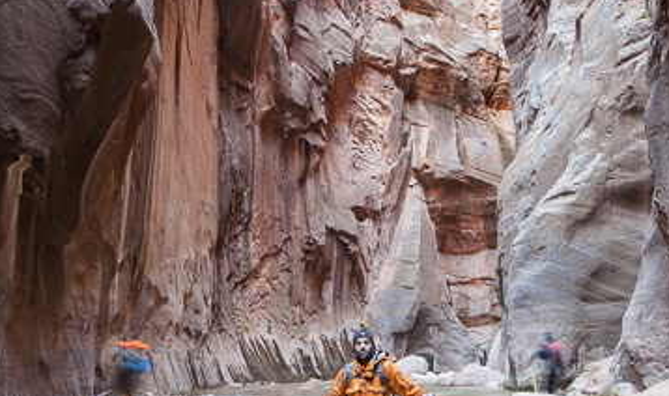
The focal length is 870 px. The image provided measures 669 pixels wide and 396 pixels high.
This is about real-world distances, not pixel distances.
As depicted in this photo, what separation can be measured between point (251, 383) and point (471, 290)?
2854 centimetres

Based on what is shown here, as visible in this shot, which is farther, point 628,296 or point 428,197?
point 428,197

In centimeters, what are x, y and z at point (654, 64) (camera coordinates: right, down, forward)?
(577, -241, 1540)

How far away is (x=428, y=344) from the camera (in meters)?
41.9

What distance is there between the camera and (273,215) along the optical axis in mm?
31817

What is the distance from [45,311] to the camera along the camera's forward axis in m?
12.3

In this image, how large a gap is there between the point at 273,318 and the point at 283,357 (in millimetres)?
1857

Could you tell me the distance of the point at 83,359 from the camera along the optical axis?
1362 cm

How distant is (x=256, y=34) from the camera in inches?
1062

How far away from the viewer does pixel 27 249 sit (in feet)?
37.3

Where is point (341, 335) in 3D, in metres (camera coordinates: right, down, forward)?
(0.29, 5.78, 36.52)

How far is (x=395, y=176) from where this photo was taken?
43975 mm

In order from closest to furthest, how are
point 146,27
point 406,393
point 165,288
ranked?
1. point 406,393
2. point 146,27
3. point 165,288

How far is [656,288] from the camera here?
48.8 feet

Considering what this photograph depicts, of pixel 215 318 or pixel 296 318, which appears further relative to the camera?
pixel 296 318

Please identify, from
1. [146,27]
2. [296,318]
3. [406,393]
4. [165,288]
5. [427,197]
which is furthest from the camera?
[427,197]

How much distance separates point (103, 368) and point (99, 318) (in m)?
1.18

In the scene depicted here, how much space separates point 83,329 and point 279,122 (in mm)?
19351

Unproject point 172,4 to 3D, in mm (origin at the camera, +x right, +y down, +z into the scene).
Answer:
(-3653, -4382, 19888)

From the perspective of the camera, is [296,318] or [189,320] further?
[296,318]

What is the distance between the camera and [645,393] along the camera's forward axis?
38.2 feet

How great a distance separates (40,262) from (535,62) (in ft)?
72.2

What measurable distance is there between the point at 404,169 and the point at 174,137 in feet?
87.4
